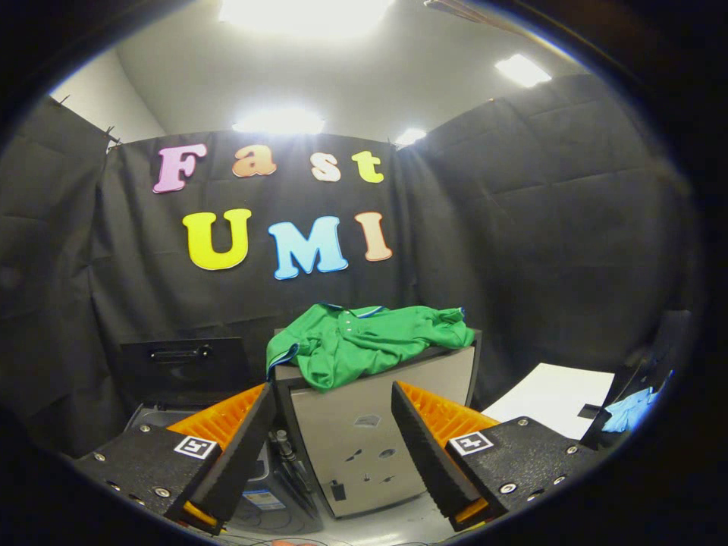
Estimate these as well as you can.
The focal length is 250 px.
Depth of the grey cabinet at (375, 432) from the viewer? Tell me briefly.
It's 0.351 m away.
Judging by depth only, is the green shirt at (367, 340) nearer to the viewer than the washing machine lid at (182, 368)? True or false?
True.
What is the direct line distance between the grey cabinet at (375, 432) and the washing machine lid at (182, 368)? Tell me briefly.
About 0.491 m.
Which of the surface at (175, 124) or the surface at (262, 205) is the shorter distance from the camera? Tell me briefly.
Closer: the surface at (262, 205)
